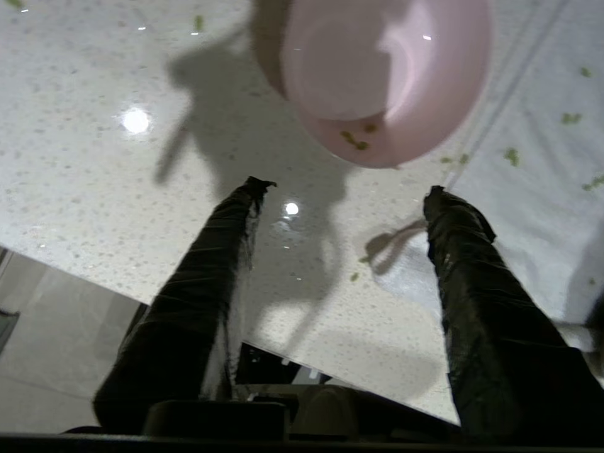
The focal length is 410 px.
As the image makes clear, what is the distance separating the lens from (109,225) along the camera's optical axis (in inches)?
9.73

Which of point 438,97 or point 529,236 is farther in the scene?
point 529,236

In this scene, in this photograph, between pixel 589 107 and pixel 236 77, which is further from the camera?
pixel 589 107

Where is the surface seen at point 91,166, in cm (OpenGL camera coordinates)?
(-11.8, 3.3, -23.1)

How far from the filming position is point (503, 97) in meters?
0.291

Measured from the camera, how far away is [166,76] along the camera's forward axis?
0.738 feet

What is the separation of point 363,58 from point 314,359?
0.753 feet

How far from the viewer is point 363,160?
9.81 inches

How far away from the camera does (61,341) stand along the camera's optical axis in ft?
3.893

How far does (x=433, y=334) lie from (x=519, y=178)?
14.7cm

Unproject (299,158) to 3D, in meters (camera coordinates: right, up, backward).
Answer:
(-0.002, 0.043, -0.267)

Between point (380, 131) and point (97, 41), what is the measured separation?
0.544ft

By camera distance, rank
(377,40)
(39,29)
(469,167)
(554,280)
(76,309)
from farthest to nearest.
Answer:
(76,309) > (554,280) > (469,167) > (377,40) > (39,29)

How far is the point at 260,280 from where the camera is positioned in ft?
0.973

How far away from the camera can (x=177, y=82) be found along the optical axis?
0.228 meters

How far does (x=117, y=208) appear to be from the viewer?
0.245 m

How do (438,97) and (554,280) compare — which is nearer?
(438,97)

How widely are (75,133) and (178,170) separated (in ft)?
0.187

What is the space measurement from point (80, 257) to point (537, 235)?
13.51 inches

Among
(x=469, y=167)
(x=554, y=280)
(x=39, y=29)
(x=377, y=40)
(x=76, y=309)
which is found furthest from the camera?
(x=76, y=309)

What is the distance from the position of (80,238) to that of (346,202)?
0.170 m

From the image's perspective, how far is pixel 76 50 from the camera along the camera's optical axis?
0.208 m

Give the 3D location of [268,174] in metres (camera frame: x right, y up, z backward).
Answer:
(-0.022, 0.033, -0.265)
